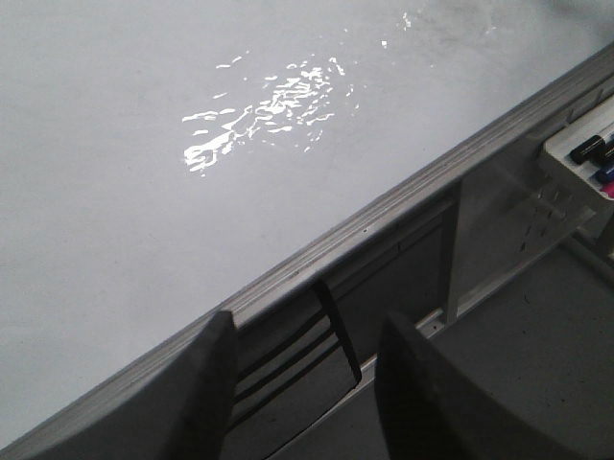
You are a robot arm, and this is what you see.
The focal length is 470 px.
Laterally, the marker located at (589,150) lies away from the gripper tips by 28 centimetres to the right.
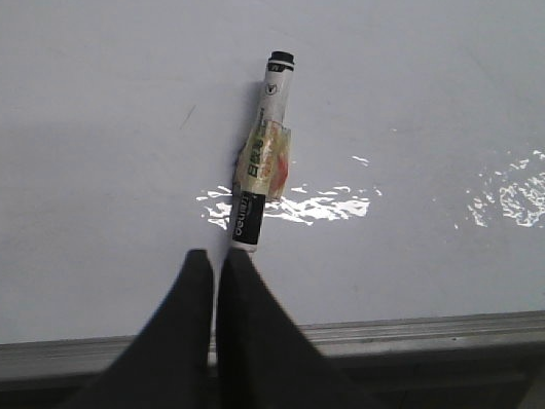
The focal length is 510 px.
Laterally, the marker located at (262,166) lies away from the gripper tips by 3 centimetres to the right.
